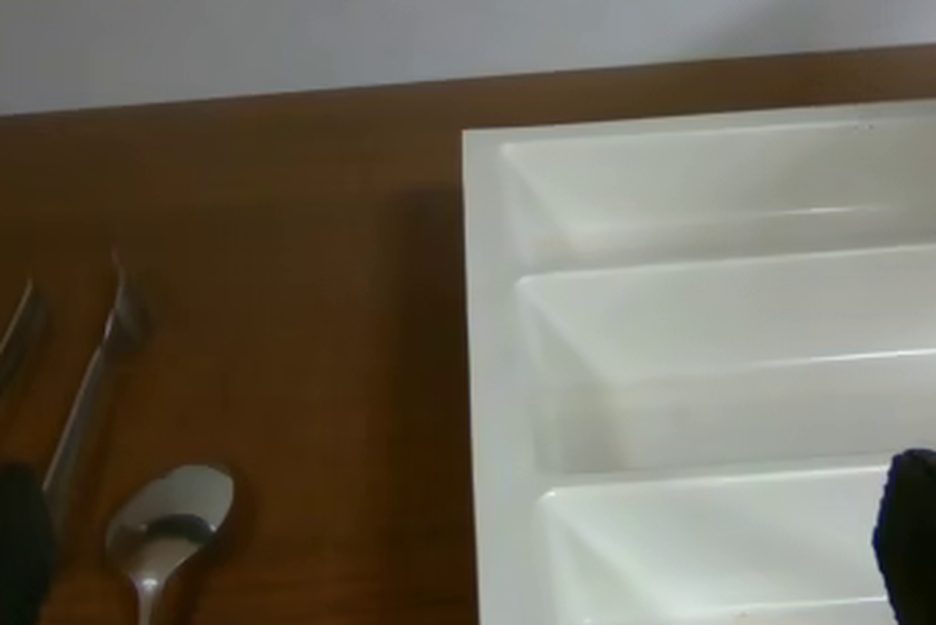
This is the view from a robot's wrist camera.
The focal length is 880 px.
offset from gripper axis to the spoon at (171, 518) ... 104 mm to the left; 164 mm down
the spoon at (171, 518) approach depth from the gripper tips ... 153 mm
